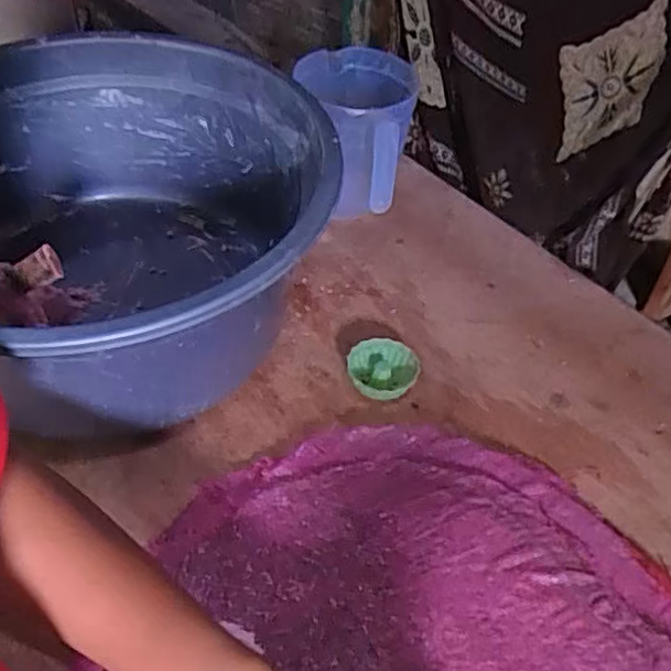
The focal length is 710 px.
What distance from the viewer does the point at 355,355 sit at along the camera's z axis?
64.2 cm

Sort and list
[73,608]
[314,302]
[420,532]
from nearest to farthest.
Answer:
[73,608]
[420,532]
[314,302]

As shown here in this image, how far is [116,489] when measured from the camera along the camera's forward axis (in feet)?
1.769

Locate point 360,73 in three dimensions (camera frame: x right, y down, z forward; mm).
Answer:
(25, -285, 796)

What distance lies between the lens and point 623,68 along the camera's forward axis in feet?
2.212

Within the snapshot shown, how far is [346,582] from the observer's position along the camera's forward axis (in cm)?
49.7

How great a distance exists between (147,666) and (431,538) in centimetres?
23.6

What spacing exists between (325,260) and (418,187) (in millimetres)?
181

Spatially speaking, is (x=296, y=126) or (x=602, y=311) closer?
(x=296, y=126)

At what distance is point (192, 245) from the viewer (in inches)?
29.53

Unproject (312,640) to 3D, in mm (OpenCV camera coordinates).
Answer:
(-16, 205, 465)

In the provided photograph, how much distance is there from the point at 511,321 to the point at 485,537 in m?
0.260

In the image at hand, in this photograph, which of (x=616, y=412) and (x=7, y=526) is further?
(x=616, y=412)

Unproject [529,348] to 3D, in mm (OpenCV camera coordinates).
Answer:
(181, 14, 692)

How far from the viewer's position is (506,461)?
577 mm

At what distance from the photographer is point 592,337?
2.308 feet

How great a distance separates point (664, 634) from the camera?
0.478 metres

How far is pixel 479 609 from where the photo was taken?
0.488 meters

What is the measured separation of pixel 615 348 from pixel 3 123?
632 millimetres

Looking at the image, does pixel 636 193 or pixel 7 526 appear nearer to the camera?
pixel 7 526

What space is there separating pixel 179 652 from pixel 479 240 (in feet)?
1.879

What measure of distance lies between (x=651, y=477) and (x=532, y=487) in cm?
10.8

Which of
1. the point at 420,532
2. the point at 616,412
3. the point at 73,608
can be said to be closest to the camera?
the point at 73,608
